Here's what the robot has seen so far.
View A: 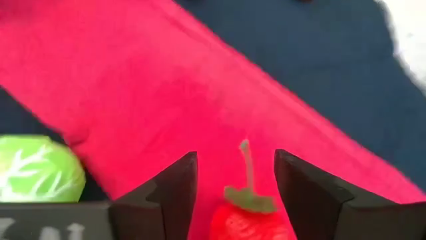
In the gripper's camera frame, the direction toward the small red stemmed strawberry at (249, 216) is down.
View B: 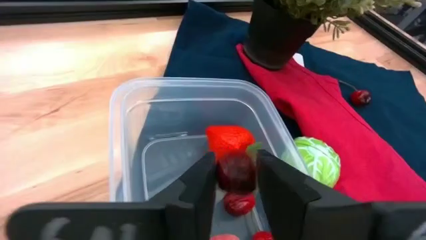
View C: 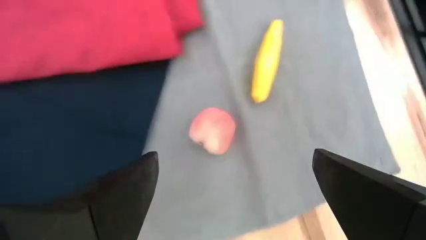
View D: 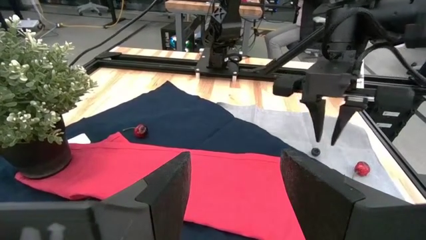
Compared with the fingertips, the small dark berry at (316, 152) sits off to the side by 18.3 centimetres to the right.
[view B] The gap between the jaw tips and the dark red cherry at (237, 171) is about 1.1 centimetres.
